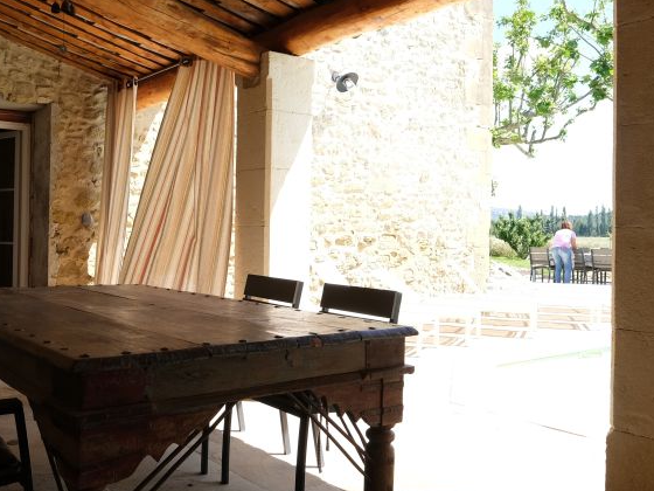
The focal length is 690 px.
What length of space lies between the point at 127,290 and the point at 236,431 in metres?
1.09

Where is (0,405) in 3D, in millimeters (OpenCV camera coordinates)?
(-887, 432, 1774)

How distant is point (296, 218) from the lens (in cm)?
457

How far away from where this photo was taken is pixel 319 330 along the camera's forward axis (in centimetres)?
214

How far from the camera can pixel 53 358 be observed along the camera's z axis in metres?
1.60

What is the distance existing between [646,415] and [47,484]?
2349 millimetres

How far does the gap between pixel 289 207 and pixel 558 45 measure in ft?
33.0

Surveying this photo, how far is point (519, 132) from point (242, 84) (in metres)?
10.4

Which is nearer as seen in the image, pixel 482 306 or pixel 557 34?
pixel 482 306

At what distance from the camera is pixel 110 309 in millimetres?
2525

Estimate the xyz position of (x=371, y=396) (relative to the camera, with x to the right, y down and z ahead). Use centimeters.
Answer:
(12, 45, 215)

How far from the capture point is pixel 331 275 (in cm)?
699

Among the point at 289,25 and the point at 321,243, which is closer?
the point at 289,25

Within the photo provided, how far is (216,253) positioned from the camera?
482 centimetres

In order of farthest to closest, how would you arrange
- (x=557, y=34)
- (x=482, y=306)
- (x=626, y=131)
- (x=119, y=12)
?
(x=557, y=34) → (x=482, y=306) → (x=119, y=12) → (x=626, y=131)

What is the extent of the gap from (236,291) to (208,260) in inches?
12.3

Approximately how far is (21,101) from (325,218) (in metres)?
3.08

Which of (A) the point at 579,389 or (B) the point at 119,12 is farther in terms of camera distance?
(A) the point at 579,389

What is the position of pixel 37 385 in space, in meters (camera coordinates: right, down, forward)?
(-0.76, 0.37, 1.73)

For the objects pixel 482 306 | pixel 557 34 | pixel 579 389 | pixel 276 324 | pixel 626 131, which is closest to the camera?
pixel 276 324

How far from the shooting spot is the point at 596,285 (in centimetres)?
1141

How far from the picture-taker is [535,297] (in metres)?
9.06

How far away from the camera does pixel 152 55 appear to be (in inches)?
211
